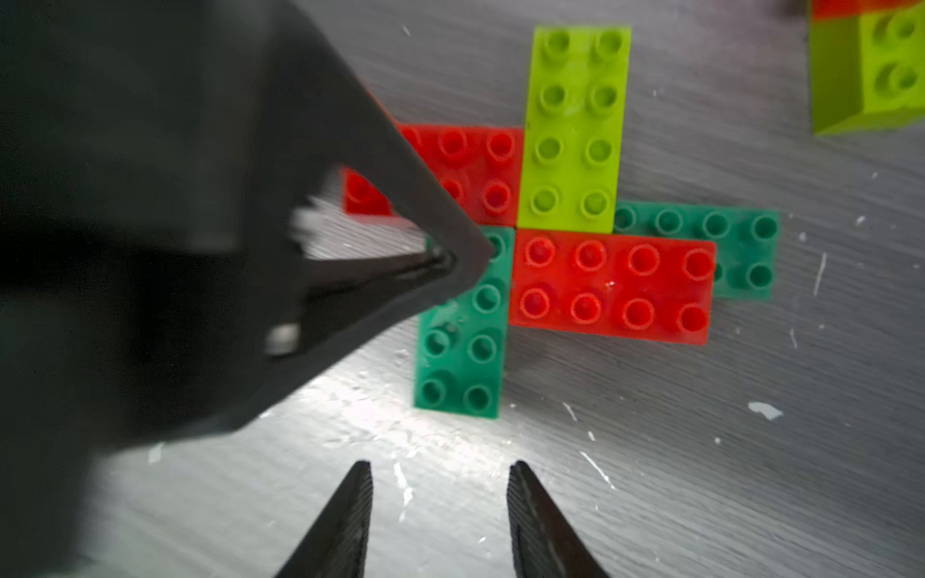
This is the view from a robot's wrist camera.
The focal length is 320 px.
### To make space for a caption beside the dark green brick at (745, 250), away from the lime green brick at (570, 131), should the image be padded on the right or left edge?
Right

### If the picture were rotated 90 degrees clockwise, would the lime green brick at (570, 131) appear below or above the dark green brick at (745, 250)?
Above

